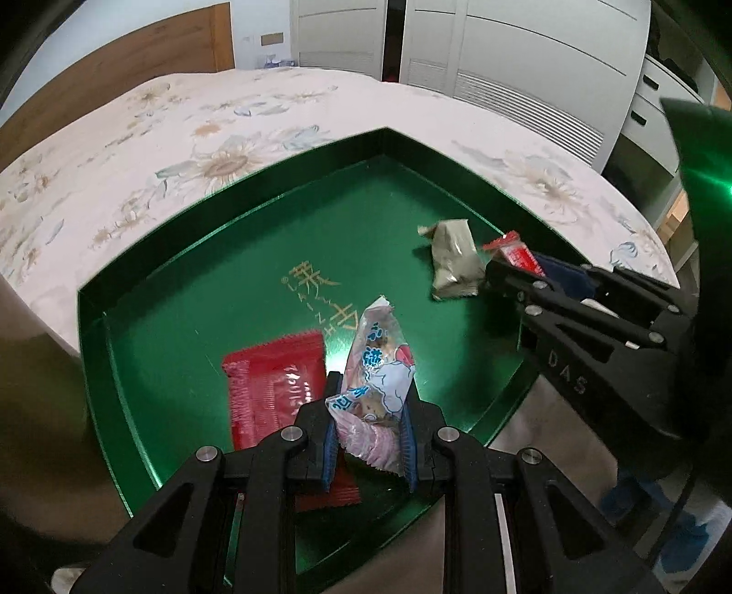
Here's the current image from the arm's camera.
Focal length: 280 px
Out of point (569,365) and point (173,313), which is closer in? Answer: point (569,365)
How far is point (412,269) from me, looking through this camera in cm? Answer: 17.3
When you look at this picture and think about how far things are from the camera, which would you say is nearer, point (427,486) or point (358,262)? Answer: point (427,486)
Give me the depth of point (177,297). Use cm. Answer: 15.3
